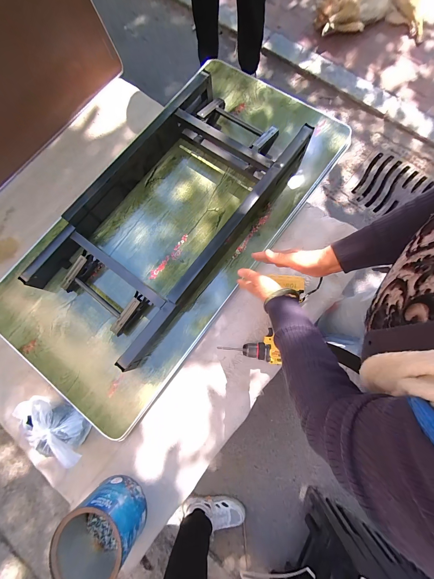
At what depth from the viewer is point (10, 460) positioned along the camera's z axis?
1.037 metres

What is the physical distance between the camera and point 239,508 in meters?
1.069

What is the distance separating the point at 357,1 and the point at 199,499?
10.127 ft

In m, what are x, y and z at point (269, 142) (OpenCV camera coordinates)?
(0.161, -0.453, 0.712)

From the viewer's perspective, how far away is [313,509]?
3.365ft

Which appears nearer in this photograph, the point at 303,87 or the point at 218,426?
the point at 218,426

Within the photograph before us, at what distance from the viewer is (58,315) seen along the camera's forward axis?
68.1cm

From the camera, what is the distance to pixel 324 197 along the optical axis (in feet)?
4.746

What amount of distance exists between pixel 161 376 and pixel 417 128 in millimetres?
2083

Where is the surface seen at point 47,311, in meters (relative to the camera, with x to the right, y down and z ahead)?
(-0.505, 0.066, 0.687)

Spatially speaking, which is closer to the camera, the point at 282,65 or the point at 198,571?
the point at 198,571

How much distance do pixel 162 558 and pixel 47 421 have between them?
0.930 metres

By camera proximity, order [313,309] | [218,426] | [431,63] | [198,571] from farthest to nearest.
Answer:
1. [431,63]
2. [198,571]
3. [313,309]
4. [218,426]

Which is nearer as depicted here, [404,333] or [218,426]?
[404,333]

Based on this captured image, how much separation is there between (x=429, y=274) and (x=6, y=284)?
0.969 metres

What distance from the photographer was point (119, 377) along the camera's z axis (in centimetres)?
63.4

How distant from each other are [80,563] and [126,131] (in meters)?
1.263

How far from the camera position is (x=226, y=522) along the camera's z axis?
1.037 meters

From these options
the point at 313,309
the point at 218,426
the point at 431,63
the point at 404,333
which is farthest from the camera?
the point at 431,63

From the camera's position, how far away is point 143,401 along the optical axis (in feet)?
2.018

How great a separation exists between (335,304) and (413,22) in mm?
2269

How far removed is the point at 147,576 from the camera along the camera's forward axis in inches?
38.00

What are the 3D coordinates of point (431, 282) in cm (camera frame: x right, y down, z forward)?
(17.6, -0.6, 19.0)
